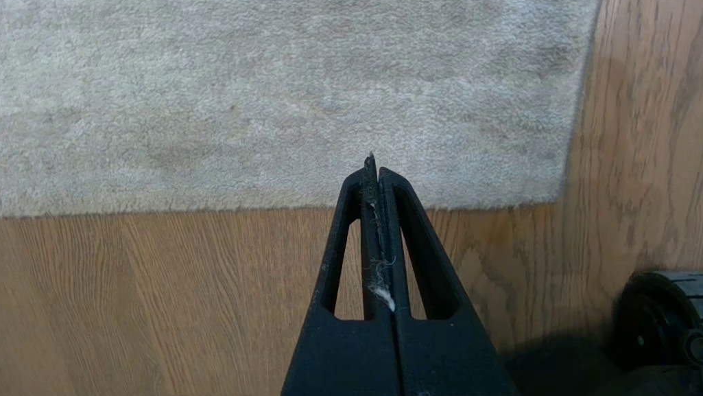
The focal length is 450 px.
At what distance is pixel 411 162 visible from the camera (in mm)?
459

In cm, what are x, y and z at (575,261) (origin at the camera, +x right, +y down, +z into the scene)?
(26.1, 7.4, 52.2)

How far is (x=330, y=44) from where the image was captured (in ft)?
1.379

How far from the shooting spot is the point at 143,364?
0.590 meters

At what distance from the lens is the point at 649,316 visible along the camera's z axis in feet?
1.560

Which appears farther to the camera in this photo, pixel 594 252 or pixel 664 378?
pixel 594 252

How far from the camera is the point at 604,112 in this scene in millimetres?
455

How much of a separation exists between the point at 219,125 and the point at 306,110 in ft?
0.299

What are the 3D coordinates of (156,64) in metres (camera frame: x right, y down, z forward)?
(-0.190, -0.130, 0.427)

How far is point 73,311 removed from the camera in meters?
0.561

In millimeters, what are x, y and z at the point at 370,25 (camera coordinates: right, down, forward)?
(17, -160, 414)

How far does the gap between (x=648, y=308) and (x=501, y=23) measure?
1.103 feet

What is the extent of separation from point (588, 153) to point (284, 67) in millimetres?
326

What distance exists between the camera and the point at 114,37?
0.418 metres

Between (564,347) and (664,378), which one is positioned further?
(564,347)

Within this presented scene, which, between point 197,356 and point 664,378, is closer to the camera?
point 664,378

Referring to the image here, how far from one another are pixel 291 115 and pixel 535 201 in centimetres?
27.1

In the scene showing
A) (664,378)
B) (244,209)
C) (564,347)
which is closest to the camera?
(664,378)

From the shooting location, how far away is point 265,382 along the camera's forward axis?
1.948 ft

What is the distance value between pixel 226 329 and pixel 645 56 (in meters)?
0.553

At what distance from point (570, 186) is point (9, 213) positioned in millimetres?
638

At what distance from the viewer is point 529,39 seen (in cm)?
41.5

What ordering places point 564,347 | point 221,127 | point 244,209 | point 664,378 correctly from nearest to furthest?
point 664,378 < point 221,127 < point 244,209 < point 564,347
